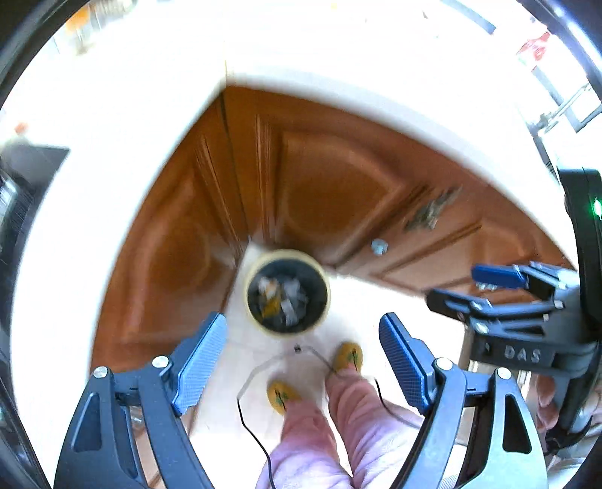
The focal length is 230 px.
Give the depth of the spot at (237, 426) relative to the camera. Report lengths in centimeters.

68.9 cm

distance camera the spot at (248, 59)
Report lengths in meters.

0.178 m

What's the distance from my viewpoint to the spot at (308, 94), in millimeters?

212 mm

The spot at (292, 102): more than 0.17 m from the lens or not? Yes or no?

Yes

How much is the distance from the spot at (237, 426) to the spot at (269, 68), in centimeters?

101.5 cm

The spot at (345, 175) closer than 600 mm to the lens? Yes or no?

Yes

